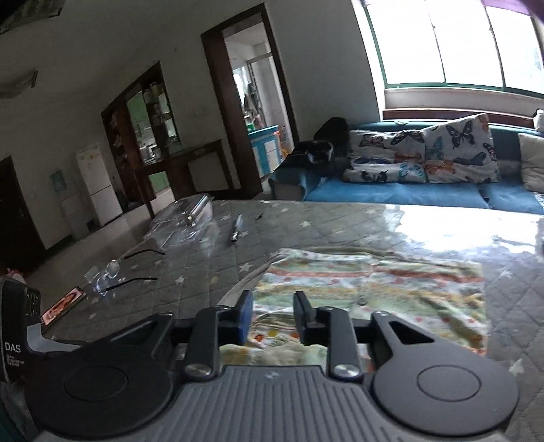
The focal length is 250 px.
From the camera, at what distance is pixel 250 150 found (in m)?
2.87

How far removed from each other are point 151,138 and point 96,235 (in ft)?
6.68

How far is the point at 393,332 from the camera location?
73 millimetres

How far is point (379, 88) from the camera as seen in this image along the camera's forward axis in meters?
1.88

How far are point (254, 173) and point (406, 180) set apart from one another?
6.179 ft

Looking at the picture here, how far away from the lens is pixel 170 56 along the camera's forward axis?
2465mm

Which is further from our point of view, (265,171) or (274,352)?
(265,171)

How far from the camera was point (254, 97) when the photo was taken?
3916 millimetres

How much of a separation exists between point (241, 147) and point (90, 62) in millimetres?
3155

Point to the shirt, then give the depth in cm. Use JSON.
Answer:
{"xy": [374, 282], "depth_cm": 33.6}

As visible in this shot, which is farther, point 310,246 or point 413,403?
point 310,246

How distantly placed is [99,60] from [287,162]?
3856 millimetres

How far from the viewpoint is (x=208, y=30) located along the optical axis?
207.4 cm

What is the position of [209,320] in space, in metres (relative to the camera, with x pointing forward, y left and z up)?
(0.085, 0.022, -0.030)

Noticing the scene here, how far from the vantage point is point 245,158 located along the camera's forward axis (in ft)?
9.33

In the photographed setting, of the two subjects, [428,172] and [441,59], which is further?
[441,59]

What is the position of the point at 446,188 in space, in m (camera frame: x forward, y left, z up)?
(1.279, -1.089, 0.292)

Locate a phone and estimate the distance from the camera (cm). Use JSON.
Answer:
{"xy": [63, 304], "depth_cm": 45.7}

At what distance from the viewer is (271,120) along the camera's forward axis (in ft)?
13.93
